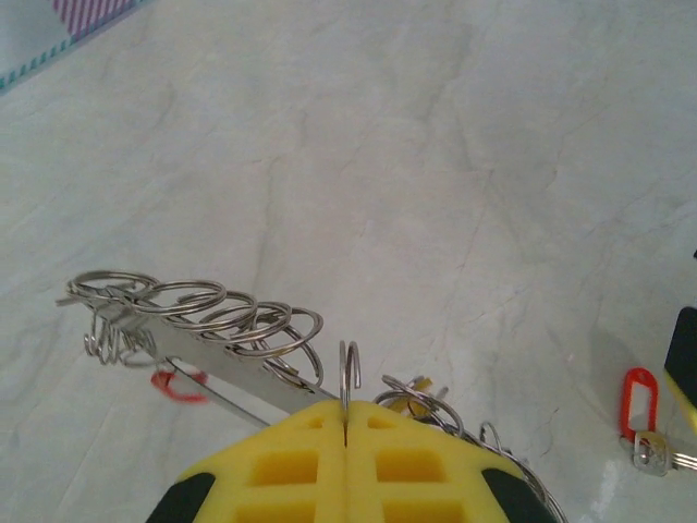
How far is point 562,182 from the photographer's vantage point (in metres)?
0.357

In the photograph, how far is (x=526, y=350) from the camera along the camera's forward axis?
0.291 metres

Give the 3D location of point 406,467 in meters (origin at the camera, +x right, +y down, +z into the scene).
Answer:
(0.011, 0.034, 0.071)

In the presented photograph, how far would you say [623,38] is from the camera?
44.5cm

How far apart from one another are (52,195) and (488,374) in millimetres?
371

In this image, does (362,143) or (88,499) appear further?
(362,143)

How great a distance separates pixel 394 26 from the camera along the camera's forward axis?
0.455 m

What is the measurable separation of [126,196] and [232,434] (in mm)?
215

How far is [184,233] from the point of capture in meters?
0.336

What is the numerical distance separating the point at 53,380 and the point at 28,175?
0.625 feet

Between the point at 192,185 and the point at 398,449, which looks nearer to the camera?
the point at 398,449

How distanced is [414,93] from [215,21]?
0.237 metres

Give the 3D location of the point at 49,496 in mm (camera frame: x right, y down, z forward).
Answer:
(-174, 139, 252)

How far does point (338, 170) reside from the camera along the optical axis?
14.35 inches

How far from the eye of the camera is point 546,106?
39.9 cm

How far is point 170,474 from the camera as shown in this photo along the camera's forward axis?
0.257 meters

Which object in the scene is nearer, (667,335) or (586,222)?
(667,335)
